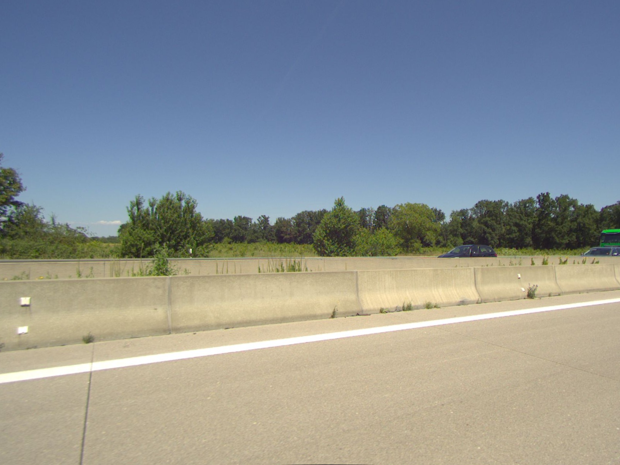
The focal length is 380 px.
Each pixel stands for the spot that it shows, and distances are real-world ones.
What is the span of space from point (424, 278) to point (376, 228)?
3003 cm

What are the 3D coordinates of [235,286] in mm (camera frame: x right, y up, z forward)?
(-1251, -881, 6499)

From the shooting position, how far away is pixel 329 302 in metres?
7.24

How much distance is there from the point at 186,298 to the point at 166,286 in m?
0.37

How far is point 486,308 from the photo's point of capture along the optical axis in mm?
7852

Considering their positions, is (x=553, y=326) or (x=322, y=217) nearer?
(x=553, y=326)

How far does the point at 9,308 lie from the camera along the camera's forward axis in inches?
201

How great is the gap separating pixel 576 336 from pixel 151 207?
28.9 m

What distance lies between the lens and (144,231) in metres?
27.3

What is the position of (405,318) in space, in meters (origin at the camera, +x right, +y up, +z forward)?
(1.76, -1.52, 6.89)

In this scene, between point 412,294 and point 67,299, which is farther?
point 412,294

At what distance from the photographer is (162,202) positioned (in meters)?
28.7

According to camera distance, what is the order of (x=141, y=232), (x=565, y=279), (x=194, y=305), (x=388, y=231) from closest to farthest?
(x=194, y=305) < (x=565, y=279) < (x=141, y=232) < (x=388, y=231)

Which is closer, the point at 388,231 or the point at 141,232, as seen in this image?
the point at 141,232

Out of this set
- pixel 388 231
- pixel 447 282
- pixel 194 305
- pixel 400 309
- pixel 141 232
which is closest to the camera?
pixel 194 305

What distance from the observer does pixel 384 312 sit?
7406 millimetres

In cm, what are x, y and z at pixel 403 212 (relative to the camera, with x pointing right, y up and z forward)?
(1857, 393, 7501)

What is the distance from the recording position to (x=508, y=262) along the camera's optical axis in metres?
10.8

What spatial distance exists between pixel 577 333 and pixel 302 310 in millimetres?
4528

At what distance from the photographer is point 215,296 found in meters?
6.36

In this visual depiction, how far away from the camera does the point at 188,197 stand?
1218 inches

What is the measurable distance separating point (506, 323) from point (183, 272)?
5.88 meters

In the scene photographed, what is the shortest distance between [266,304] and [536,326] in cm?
470
